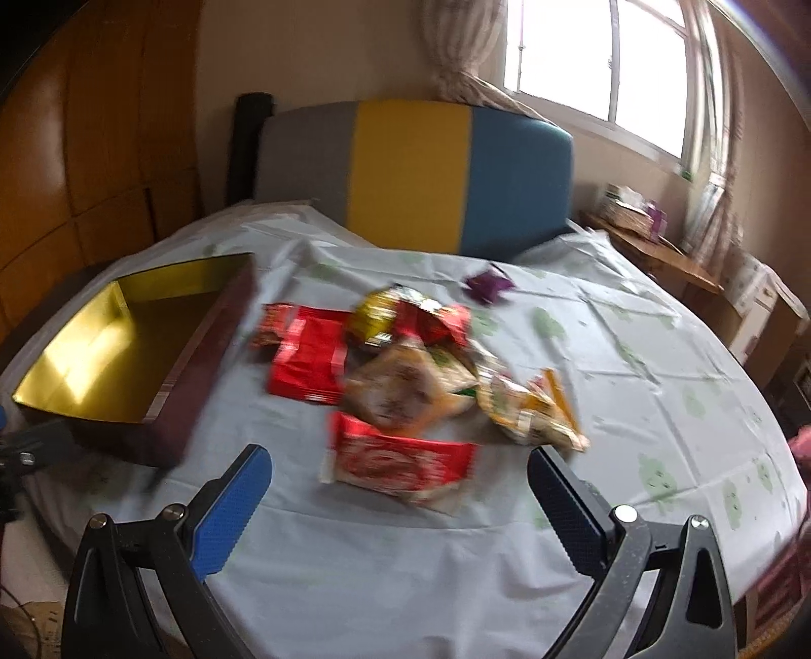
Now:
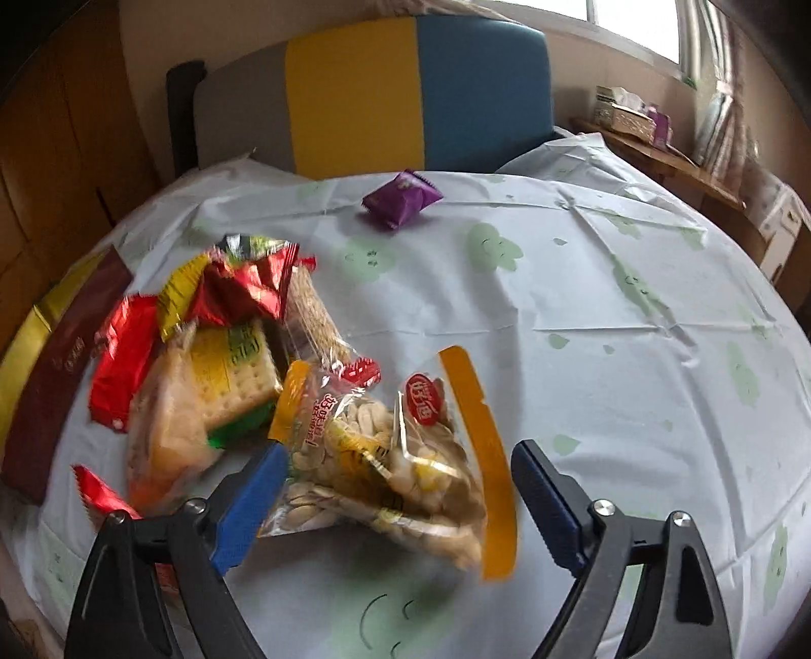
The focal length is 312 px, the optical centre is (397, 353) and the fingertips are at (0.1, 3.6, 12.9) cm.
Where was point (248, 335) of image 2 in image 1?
[437, 351]
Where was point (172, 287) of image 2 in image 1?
[369, 309]
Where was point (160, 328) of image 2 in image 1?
[363, 335]
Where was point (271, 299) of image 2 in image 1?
[458, 333]
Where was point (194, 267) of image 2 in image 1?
[386, 301]
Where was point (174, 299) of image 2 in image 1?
[375, 318]
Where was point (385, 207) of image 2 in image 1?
[483, 289]
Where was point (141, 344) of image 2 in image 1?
[330, 344]
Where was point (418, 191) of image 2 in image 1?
[504, 281]
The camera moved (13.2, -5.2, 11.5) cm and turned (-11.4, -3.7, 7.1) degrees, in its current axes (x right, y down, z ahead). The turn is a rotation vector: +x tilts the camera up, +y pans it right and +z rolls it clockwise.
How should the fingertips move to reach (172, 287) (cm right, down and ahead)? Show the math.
Match in image 1: (369, 309)
Lens distortion: too large to triangulate
Estimated depth ≈ 16.2 cm
Right of the camera ≈ -14.8 cm
Down from the camera ≈ -4.4 cm
Offset = (right, down, depth) - fingertips = (-14.8, -4.4, 16.2) - (0.1, 3.6, 12.9) = (-14.9, -8.0, 3.3) cm
Would the fingertips close on that exact spot? no
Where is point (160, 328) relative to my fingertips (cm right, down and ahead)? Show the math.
Match in image 1: (363, 335)
Lens distortion: too large to triangulate
Estimated depth ≈ 15.6 cm
Right of the camera ≈ -15.1 cm
Down from the camera ≈ -1.6 cm
Offset = (right, down, depth) - fingertips = (-15.1, -1.6, 15.6) - (0.1, 3.6, 12.9) = (-15.2, -5.2, 2.7) cm
Would the fingertips close on that exact spot? no
